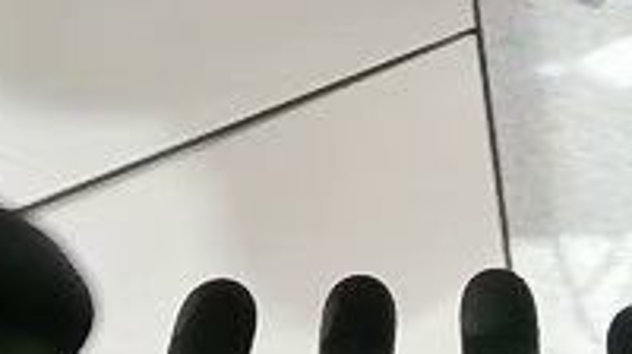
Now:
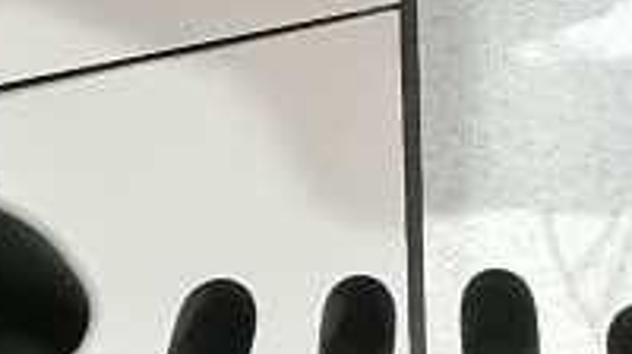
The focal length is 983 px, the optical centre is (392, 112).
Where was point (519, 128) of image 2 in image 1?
[600, 140]
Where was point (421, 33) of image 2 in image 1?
[490, 56]
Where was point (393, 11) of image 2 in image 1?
[470, 36]
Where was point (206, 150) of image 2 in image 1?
[323, 201]
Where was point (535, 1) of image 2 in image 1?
[603, 9]
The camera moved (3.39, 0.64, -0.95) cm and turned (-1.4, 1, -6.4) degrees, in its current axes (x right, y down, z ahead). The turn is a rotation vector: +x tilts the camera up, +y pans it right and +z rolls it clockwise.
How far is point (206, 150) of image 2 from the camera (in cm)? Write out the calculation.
Match in image 1: (323, 201)
Lens distortion: small
With the camera's turn undone = (323, 201) rotated by (1.4, -1, 6.4) degrees = (298, 168)
Parallax in x = 298 − 206 = 92 px
Pixels from centre = 298 − 392 = -94 px
Depth = (focal length × move right − pixels from centre × move ahead) ÷ parallax = (983 × 3.39 − (-94) × (-0.95)) ÷ 92 = (3332.37 − 89.3) ÷ 92 = 3243.07 ÷ 92 = 35.3 cm
